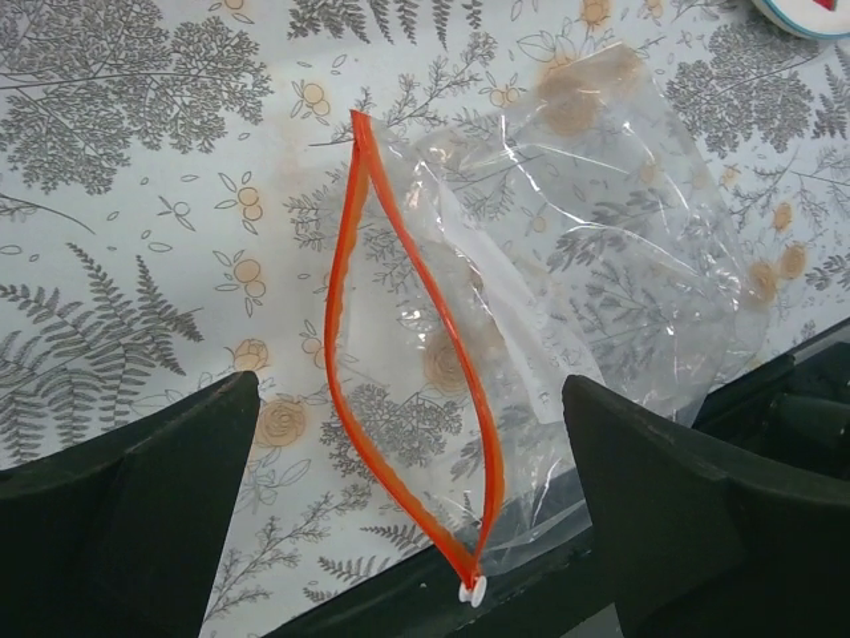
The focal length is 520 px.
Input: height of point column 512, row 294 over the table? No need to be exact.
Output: 79 mm
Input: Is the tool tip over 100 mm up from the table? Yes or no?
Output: yes
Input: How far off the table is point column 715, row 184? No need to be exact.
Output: 0 mm
